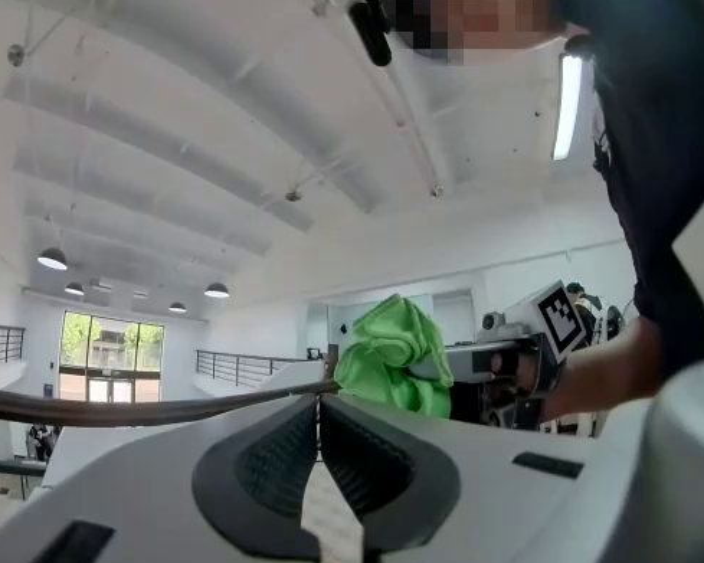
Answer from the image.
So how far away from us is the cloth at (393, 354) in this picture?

0.147 m.

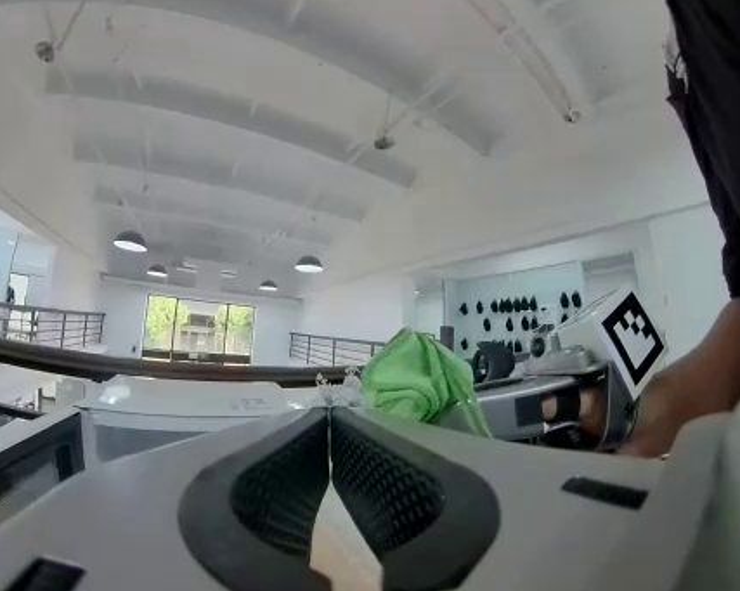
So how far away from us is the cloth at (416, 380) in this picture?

0.155 m.

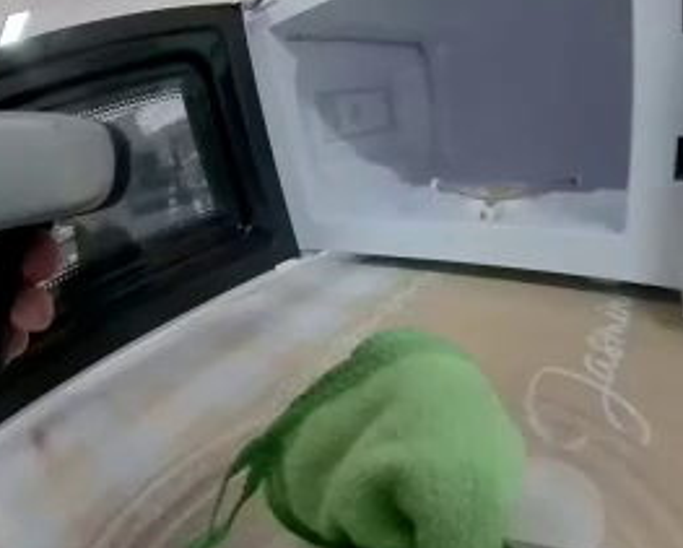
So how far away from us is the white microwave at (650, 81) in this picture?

0.168 m.

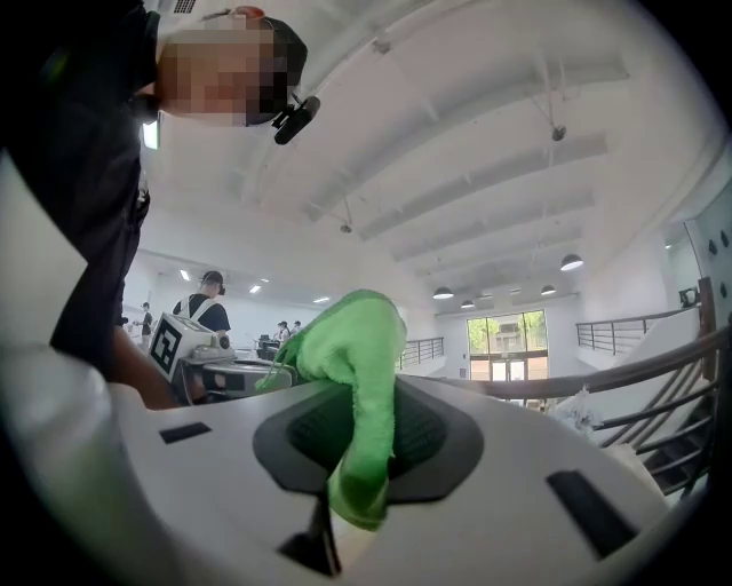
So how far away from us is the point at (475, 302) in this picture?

5.945 m.

